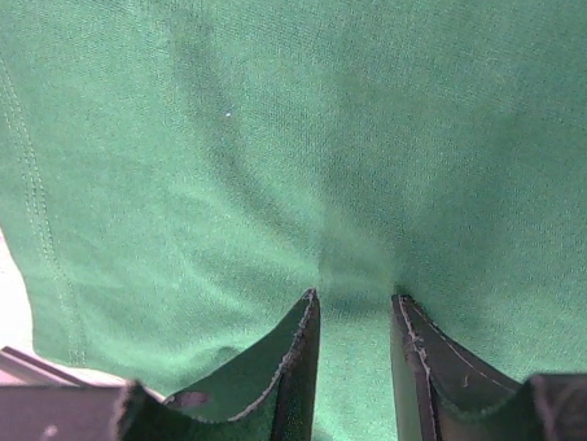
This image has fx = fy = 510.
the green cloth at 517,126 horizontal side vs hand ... Right.
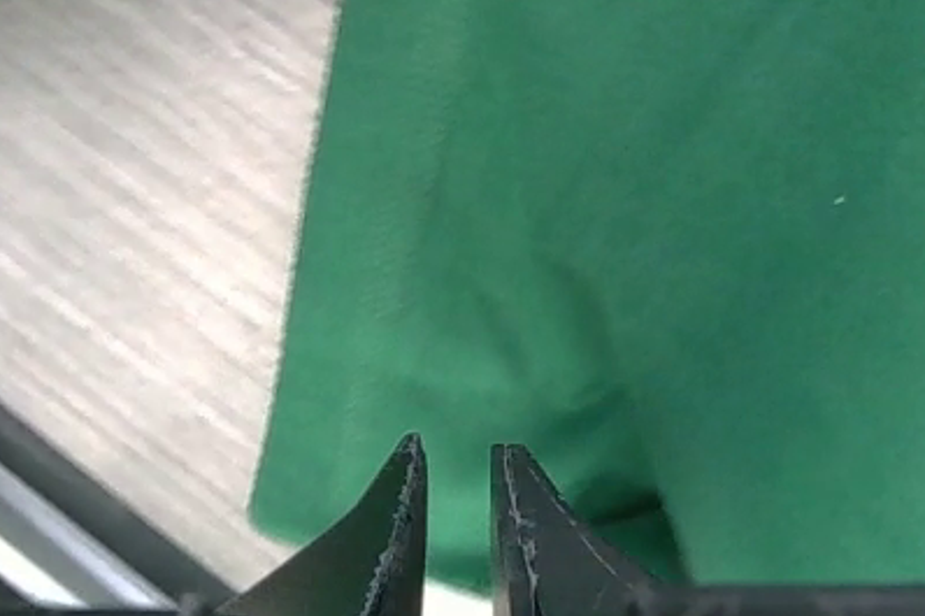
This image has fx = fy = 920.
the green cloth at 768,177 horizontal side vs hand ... Right.
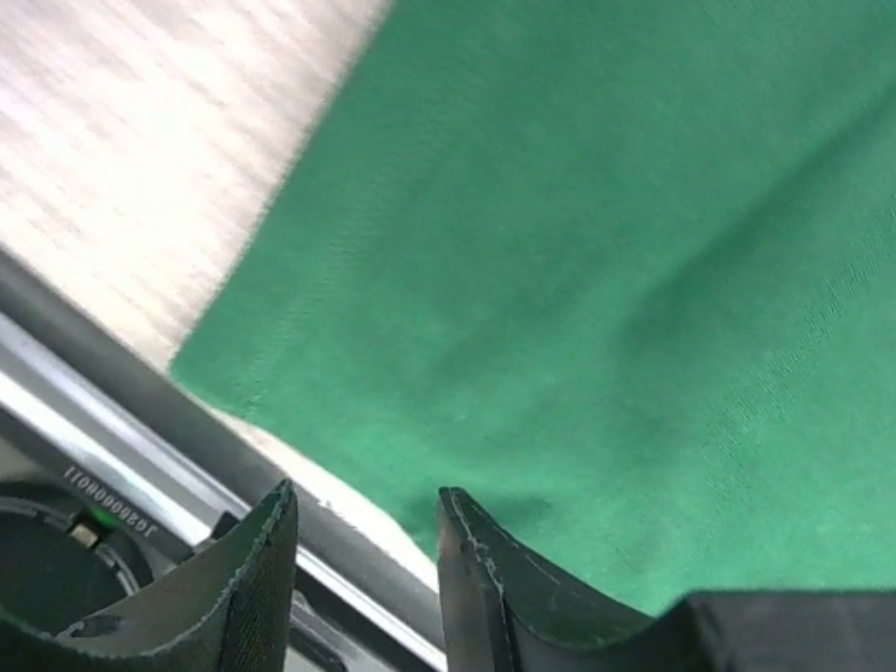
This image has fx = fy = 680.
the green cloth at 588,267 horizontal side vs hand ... Right.
